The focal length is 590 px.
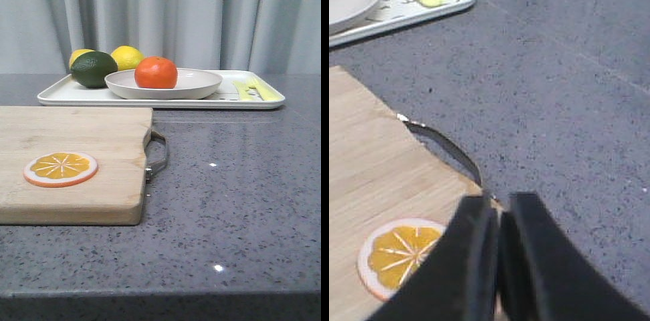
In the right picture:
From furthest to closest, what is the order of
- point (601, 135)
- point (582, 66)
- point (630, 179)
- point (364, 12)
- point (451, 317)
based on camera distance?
point (582, 66), point (364, 12), point (601, 135), point (630, 179), point (451, 317)

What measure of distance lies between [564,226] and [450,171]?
81mm

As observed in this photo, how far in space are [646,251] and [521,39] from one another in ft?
0.84

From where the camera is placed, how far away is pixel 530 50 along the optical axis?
21.27 inches

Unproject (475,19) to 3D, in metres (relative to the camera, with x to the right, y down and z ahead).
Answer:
(-0.014, -0.139, 0.571)

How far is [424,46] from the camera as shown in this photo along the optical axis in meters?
0.52

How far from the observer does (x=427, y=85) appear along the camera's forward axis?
0.48 meters

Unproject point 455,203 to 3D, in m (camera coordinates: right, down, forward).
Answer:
(-0.021, 0.026, 0.362)

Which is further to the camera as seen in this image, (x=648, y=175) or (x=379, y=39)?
(x=379, y=39)

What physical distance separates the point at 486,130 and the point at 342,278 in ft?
0.56

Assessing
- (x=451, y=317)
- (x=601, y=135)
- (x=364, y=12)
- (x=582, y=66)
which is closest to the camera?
(x=451, y=317)

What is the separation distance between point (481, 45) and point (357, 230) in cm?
25.5

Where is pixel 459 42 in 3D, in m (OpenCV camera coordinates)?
(-0.028, -0.109, 0.536)

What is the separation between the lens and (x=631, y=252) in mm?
372

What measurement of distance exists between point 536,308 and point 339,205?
284 millimetres

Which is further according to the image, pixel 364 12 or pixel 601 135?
pixel 364 12

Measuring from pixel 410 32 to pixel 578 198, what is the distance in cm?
24.0

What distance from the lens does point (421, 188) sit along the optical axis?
1.206 feet

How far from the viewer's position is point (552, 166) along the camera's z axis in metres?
0.42

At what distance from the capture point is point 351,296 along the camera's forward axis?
0.31 m

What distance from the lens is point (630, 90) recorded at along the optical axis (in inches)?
20.02

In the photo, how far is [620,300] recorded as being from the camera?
0.08 m

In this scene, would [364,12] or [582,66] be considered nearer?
[364,12]
